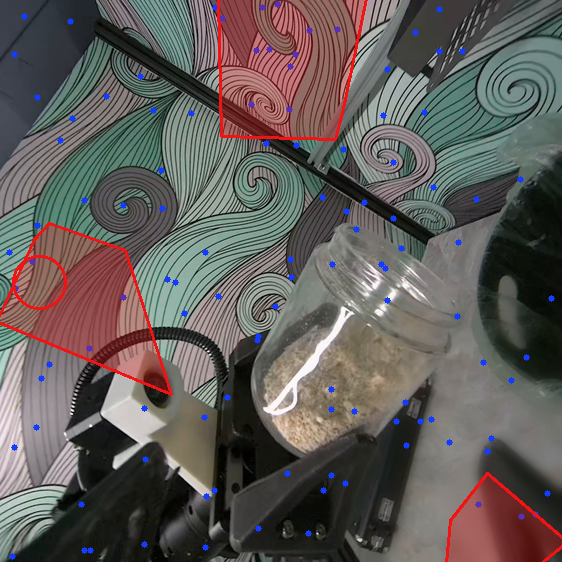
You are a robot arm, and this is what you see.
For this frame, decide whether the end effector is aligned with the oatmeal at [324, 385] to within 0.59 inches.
No.
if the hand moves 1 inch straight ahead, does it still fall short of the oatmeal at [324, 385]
Yes.
